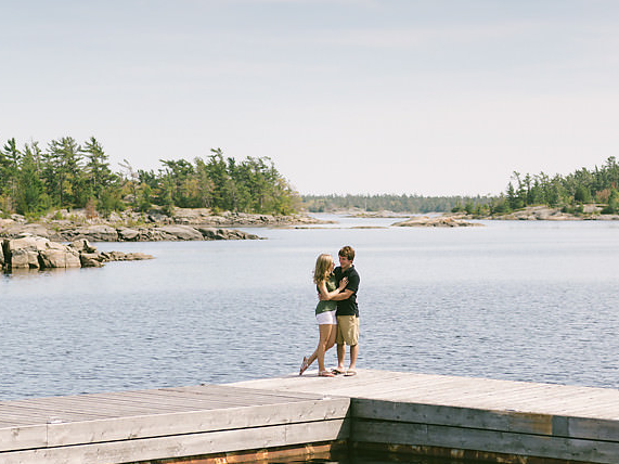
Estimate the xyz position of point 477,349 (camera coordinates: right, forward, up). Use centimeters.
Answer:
(506, 3085, -354)

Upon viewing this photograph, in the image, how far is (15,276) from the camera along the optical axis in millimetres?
69258

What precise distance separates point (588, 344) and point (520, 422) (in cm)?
1887

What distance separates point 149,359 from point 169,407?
1484 cm

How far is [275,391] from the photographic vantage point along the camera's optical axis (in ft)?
54.1

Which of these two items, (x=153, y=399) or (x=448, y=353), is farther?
(x=448, y=353)

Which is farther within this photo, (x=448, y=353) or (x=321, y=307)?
(x=448, y=353)

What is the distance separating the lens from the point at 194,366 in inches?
1093

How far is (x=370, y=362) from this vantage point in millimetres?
28464

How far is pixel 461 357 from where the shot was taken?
1146 inches

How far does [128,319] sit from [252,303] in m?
8.26

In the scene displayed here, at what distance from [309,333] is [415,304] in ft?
41.6

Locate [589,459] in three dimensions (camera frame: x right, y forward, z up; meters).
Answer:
(3.74, 13.71, -3.04)

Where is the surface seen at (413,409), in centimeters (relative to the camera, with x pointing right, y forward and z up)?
(153, 1512, -260)

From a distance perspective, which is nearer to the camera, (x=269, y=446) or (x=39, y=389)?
(x=269, y=446)

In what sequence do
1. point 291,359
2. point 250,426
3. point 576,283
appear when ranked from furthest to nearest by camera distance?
point 576,283 > point 291,359 > point 250,426

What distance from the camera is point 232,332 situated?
1438 inches

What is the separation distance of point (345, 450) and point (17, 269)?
65025mm

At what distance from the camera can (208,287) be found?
2337 inches

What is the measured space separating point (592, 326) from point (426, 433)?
23.9m

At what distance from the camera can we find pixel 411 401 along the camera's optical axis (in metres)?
15.2

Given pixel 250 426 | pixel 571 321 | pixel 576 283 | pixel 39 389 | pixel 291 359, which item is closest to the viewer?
pixel 250 426

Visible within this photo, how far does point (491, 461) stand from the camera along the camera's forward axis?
1455 centimetres
